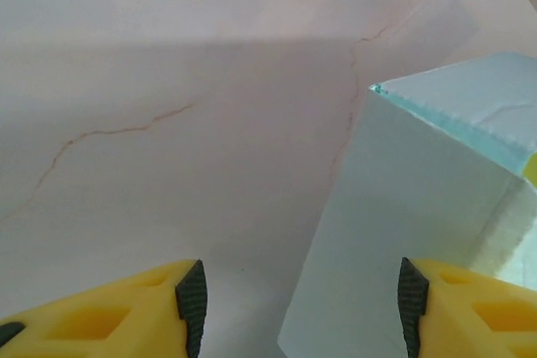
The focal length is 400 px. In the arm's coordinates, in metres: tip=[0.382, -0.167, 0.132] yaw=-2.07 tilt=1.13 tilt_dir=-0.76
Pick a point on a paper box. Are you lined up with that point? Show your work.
Paper box: pixel (427, 223)
Going straight down, the gripper lands at: (179, 340)
Offset right in the picture ~ 0.026 m
Offset up in the picture ~ 0.013 m
Picture right, in the arm's axes = (cos(yaw), sin(yaw)) = (cos(-2.07), sin(-2.07)) = (-0.479, -0.878)
Picture up, in the arm's axes = (-sin(yaw), cos(yaw)) = (0.878, -0.479)
Move = offset right * picture right + offset up * picture up = 0.026 * (-0.479, -0.878) + 0.013 * (0.878, -0.479) = (-0.001, -0.029) m
New position = tip + move = (0.382, -0.167) + (-0.001, -0.029) = (0.381, -0.196) m
Length of the move = sqrt((-0.001)**2 + (-0.029)**2) = 0.029 m
Lined up (within 0.02 m)? 0.029 >= 0.02, so no
